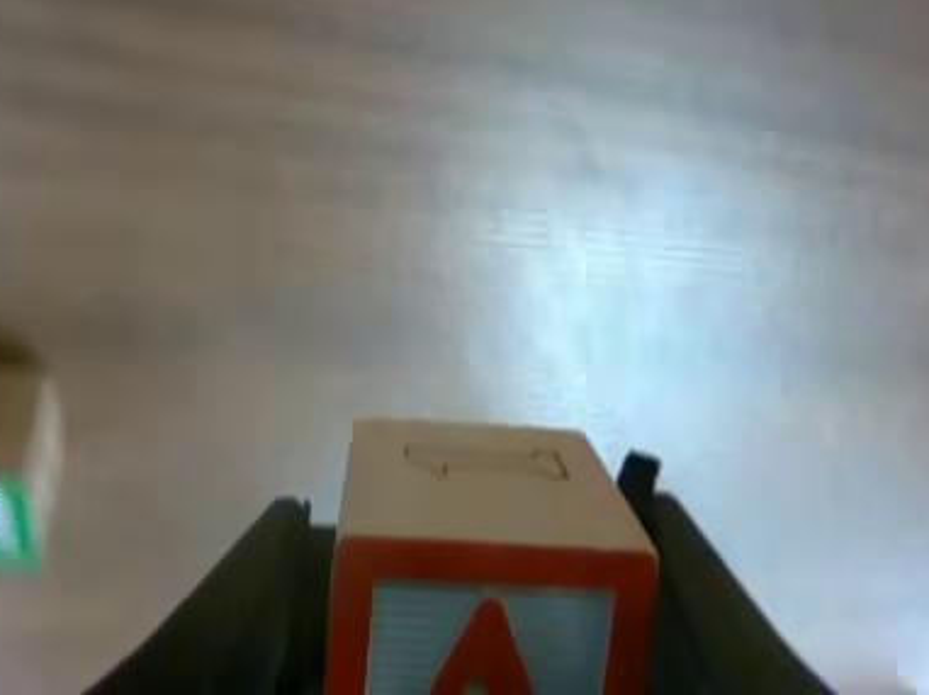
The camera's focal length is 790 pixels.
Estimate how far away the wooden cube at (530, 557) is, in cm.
7.2
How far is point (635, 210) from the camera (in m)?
0.18
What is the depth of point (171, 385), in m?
0.18
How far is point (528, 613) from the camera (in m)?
0.07
